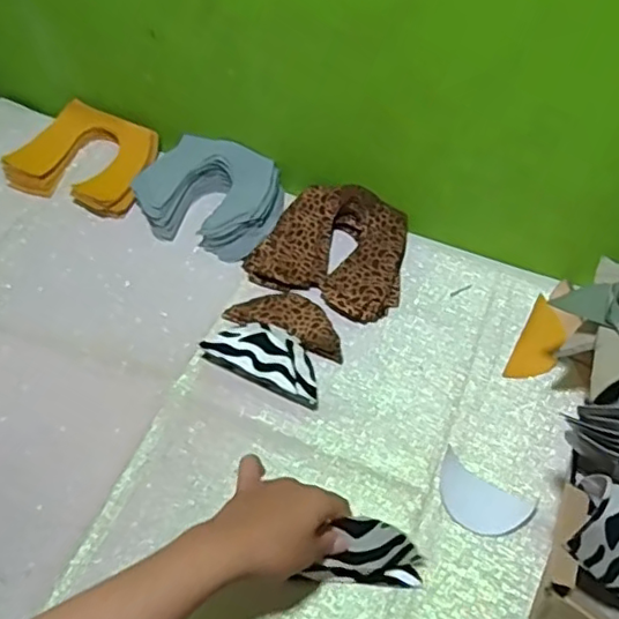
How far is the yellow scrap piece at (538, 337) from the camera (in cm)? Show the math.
Edges: (543, 296), (505, 377)
Actual span ≈ 9.2 cm
Span in the image = sqrt((543 - 505)^2 + (377 - 296)^2) = 89 px
Focal length ≈ 670 px
Depth = focal length * actual span / span in the image = 670 * 9.2 / 89 = 69.3 cm
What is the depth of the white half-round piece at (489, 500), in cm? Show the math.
Edges: (441, 464), (529, 521)
Actual span ≈ 9.3 cm
Span in the image = sqrt((529 - 441)^2 + (521 - 464)^2) = 105 px
Depth = focal length * actual span / span in the image = 670 * 9.3 / 105 = 59.3 cm
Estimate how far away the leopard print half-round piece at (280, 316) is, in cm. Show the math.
Edges: (223, 313), (342, 360)
Actual span ≈ 13.2 cm
Span in the image = sqrt((342 - 223)^2 + (360 - 313)^2) = 128 px
Depth = focal length * actual span / span in the image = 670 * 13.2 / 128 = 69.1 cm
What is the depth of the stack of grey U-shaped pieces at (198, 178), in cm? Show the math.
Edges: (134, 194), (284, 194)
Actual span ≈ 17.1 cm
Span in the image = 284 - 134 = 150 px
Depth = focal length * actual span / span in the image = 670 * 17.1 / 150 = 76.4 cm
